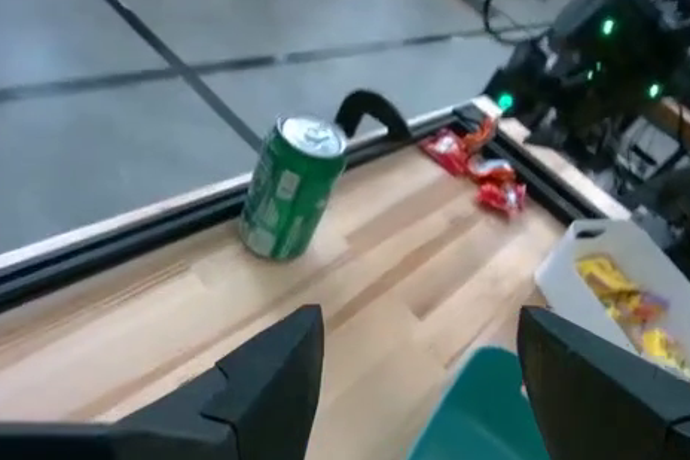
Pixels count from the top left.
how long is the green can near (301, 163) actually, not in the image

About 123 mm, I think.

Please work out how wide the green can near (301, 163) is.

The green can near (301, 163): about 61 mm.

